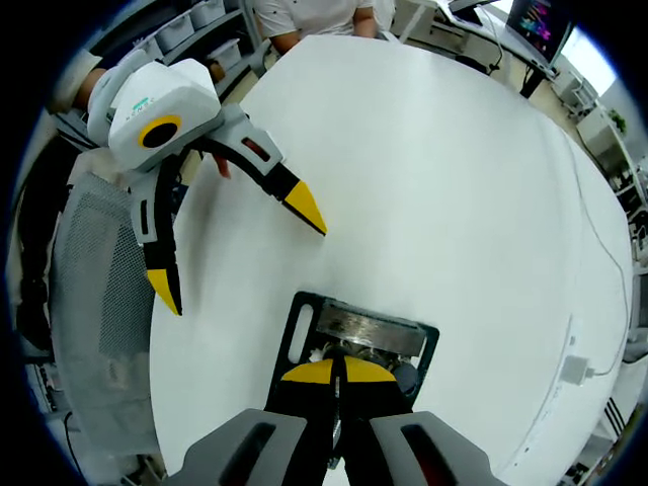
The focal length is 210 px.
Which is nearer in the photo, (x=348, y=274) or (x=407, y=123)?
(x=348, y=274)

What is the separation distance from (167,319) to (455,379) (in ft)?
1.081

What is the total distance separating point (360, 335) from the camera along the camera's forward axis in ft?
0.461

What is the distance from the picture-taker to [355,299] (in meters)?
0.188

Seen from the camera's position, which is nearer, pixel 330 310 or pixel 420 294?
pixel 330 310

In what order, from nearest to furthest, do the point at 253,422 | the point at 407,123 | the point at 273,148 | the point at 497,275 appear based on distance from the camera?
the point at 253,422 < the point at 273,148 < the point at 497,275 < the point at 407,123

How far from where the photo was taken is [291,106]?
0.758ft

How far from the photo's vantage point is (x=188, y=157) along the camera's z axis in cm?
108.3

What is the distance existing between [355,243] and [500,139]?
27.9 cm

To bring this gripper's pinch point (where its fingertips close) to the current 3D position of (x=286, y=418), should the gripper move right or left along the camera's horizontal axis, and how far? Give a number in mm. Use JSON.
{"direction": "left", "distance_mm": 19}

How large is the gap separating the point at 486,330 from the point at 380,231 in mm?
156

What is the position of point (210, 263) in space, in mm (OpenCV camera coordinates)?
(-132, 7, 201)

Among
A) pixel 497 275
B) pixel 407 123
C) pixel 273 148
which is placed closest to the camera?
pixel 273 148

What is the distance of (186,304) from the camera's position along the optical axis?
195 mm

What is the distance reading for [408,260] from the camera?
0.627 feet

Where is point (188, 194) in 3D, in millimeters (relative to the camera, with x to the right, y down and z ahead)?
(-184, -79, 218)

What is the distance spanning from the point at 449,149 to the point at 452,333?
208 mm

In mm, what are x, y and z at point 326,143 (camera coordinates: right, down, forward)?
(-9, -127, 216)

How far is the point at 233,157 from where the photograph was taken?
0.448ft

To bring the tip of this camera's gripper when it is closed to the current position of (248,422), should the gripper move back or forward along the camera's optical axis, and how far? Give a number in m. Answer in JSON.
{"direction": "back", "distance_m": 0.079}

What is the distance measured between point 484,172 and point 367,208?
0.163 m

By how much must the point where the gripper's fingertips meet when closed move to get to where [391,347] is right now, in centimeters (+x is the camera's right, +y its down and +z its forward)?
(3.6, 0.2, 1.2)

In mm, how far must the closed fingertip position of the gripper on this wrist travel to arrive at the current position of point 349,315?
30

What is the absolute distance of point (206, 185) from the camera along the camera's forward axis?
218mm

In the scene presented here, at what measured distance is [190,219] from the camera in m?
0.212

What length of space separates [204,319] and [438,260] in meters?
0.247

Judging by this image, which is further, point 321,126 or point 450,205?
point 321,126
